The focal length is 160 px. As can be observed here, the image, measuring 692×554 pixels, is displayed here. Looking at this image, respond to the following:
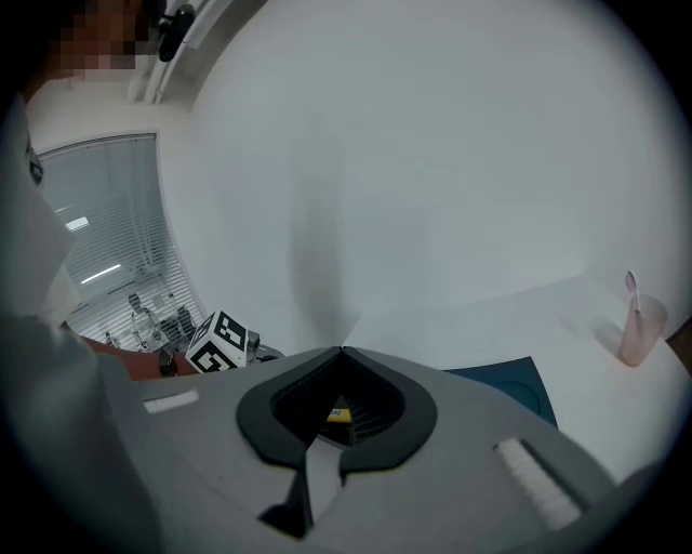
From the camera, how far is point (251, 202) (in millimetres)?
520

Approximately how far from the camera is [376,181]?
1.205 ft

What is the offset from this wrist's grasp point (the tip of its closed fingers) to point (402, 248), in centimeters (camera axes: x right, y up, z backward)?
(15.1, 12.3, -30.0)

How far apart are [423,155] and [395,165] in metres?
0.069

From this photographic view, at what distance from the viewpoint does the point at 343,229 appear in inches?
17.42

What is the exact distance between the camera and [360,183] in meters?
0.383

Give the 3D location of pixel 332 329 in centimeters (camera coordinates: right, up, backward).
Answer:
(-4.9, -18.6, -54.2)

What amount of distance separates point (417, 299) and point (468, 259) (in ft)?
0.562

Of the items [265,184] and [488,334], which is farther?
[265,184]

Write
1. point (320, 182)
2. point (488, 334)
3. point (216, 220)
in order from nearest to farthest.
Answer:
1. point (488, 334)
2. point (320, 182)
3. point (216, 220)

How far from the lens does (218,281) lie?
708mm

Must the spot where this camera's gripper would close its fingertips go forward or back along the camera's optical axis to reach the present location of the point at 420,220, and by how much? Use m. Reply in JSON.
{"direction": "forward", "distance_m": 0.259}

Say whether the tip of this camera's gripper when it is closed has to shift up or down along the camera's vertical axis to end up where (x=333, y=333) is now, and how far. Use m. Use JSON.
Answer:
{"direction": "down", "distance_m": 0.150}

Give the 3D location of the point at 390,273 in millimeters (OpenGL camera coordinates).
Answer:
(121, 6, -441)

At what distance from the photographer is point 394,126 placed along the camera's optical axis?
0.299 meters

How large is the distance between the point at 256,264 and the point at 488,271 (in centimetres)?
75.2

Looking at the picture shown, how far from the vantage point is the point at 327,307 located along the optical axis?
522mm

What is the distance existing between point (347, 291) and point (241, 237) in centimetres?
47.5

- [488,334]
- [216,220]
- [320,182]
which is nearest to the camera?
[488,334]

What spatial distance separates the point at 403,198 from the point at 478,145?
0.219 meters

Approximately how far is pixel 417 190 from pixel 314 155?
0.299 meters

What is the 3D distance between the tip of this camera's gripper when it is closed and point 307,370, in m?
0.034

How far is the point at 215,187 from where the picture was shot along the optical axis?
0.551m

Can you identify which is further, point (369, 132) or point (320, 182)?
point (320, 182)

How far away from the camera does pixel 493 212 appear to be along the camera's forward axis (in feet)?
0.946

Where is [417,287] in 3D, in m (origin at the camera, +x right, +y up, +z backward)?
(0.195, -0.033, -0.427)

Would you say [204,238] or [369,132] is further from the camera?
[204,238]
